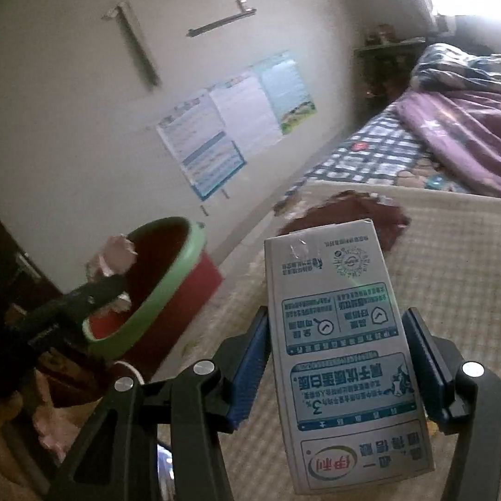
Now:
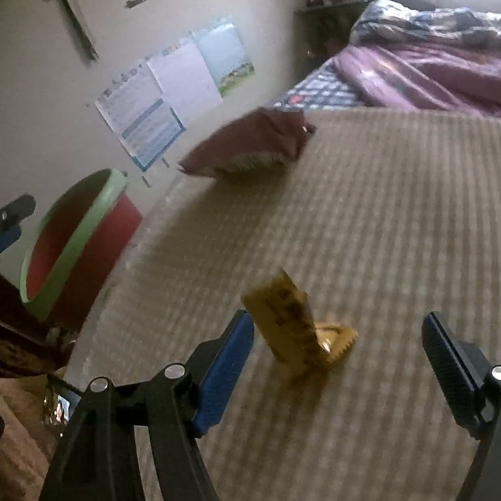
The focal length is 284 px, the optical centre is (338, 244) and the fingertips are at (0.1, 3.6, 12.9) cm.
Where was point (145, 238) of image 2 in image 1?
[230, 302]
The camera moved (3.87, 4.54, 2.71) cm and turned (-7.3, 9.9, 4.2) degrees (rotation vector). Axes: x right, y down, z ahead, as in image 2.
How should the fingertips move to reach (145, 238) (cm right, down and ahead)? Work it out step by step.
Same point in image 1: (230, 302)
Lens distortion: too large to triangulate
Depth by eye ≈ 25.4 cm
Right of the camera ≈ -20.7 cm
Down from the camera ≈ -0.6 cm
From the fingertips = (right, down, depth) − fingertips = (-20.7, -0.6, 25.4) − (0.1, 3.6, 12.9) = (-20.8, -4.2, 12.5) cm
Between the fingers? no
